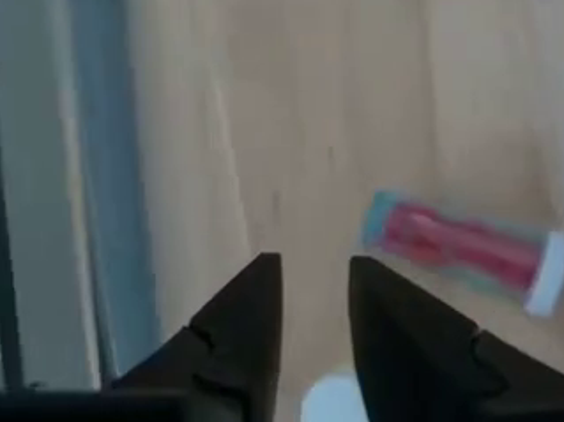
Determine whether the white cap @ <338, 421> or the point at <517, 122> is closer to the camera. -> white cap @ <338, 421>
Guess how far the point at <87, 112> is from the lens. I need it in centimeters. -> 26.4
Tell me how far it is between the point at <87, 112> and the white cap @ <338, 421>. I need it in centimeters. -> 18.2
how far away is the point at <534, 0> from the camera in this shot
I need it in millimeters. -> 191
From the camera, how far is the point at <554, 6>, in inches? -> 7.4
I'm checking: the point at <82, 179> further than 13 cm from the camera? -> yes
